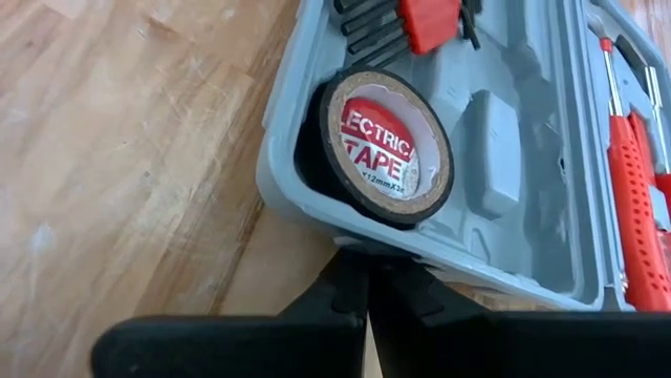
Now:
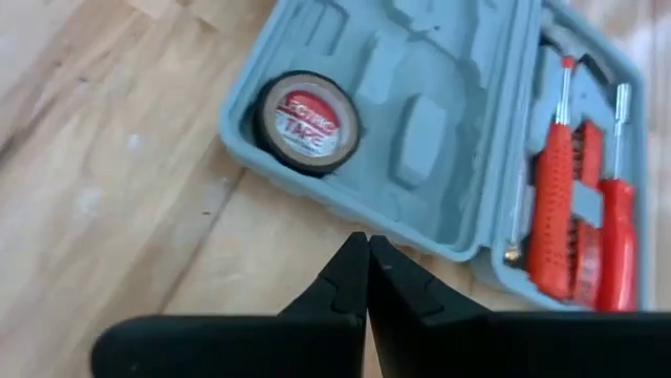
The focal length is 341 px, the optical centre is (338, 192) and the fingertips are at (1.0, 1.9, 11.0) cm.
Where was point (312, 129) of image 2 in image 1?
[387, 154]
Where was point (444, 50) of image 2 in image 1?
[491, 37]
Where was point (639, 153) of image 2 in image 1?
out of view
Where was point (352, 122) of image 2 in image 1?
[440, 139]
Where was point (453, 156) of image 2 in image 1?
[526, 168]
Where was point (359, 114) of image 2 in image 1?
[442, 127]
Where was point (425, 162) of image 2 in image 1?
[512, 182]
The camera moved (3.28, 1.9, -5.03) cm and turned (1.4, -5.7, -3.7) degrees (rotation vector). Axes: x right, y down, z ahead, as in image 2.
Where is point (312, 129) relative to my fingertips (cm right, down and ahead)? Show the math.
In image 1: (387, 154)
Lens distortion: small
Without the rotation = (387, 154) rotated by (-1.4, 5.7, 3.7) degrees = (424, 166)
Disparity in x = 424 − 312 = 112 px
Pixels from centre = 424 − 338 = 86 px
Depth = (focal length × move right − pixels from centre × move ahead) / disparity = (341 × 3.28 − 86 × (-5.03)) / 112 = (1118.48 − (-432.58)) / 112 = 1551.06 / 112 = 13.8 cm
Right of the camera = (x − centre x) × depth / focal length = (312 − 338) × 13.8 / 341 = -1.1 cm
Down from the camera = (y − centre y) × depth / focal length = (129 − 192) × 13.8 / 341 = -2.5 cm
Offset = (right, down, depth) − fingertips = (-1.1, -2.5, 13.8) − (1.0, 1.9, 11.0) = (-2.1, -4.4, 2.8) cm
Between the fingers? no
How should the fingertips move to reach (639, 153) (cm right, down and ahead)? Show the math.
In image 1: out of view, so can't triangulate
Estimated depth ≈ 25.2 cm
Right of the camera ≈ 22.6 cm
Down from the camera ≈ -2.9 cm
Offset = (right, down, depth) − fingertips = (22.6, -2.9, 25.2) − (1.0, 1.9, 11.0) = (21.6, -4.8, 14.2) cm
Between the fingers? no
